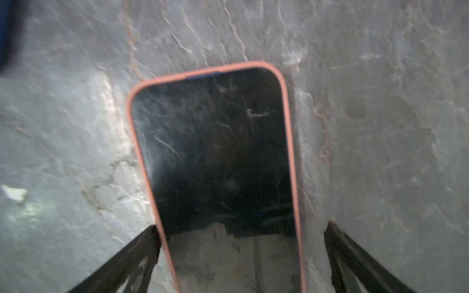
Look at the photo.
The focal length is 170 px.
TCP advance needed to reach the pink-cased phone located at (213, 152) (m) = 0.009
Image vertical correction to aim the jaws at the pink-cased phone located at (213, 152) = up
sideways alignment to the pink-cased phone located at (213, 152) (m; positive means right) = -0.012
